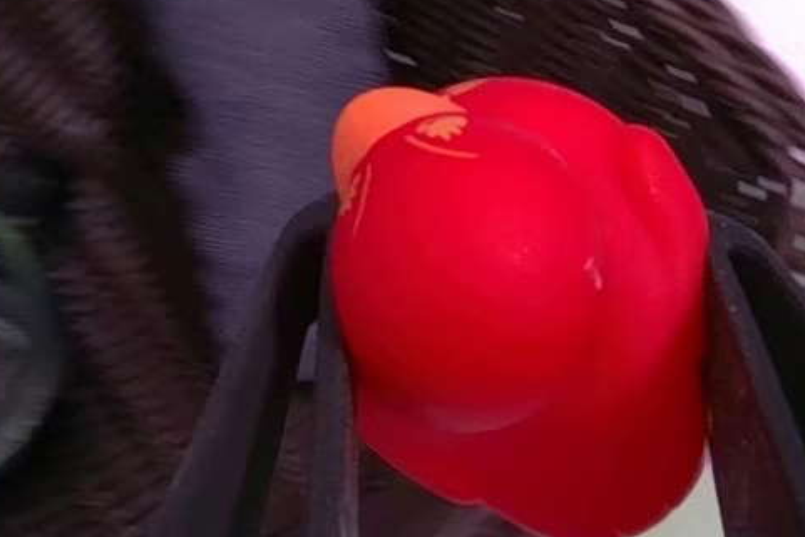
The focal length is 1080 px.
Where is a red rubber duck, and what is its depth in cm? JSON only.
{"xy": [519, 313], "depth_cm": 9.7}
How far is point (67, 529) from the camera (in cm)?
28.0
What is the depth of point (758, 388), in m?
0.092
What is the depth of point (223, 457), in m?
0.087
